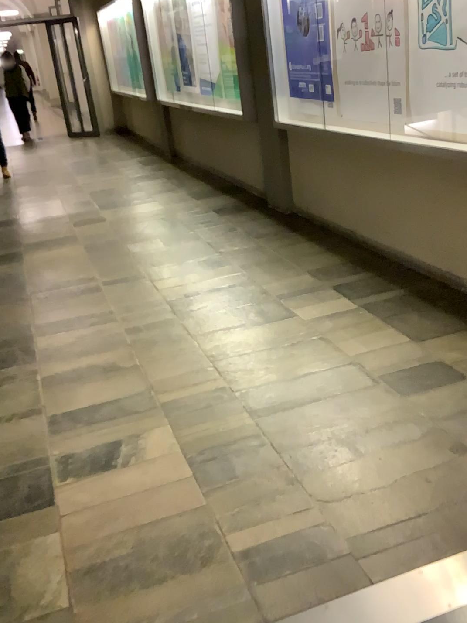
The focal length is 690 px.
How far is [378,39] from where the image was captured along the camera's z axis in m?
3.93

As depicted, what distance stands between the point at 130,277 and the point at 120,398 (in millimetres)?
1759

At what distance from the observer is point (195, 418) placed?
279 centimetres

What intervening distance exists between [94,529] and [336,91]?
11.0 ft

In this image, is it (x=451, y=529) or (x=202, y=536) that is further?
(x=202, y=536)

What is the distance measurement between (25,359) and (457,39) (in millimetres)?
2624

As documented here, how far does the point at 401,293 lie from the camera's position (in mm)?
3868

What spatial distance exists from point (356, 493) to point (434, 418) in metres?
0.53

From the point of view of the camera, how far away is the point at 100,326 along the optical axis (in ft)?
12.8

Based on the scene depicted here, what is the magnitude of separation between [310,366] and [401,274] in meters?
1.34

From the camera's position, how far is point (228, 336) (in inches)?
139

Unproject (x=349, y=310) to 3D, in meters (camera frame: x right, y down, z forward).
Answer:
(0.62, -0.01, 3.68)

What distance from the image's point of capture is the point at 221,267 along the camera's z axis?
4661 mm

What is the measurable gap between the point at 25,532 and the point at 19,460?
0.48 meters

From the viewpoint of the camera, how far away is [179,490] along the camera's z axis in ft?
7.66

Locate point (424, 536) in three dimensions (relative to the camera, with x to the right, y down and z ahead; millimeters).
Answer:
(543, 638, 1951)

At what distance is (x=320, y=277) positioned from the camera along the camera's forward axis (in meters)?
4.26

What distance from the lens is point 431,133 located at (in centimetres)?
354

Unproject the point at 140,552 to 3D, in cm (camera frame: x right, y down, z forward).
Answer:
(-27, 71, 206)
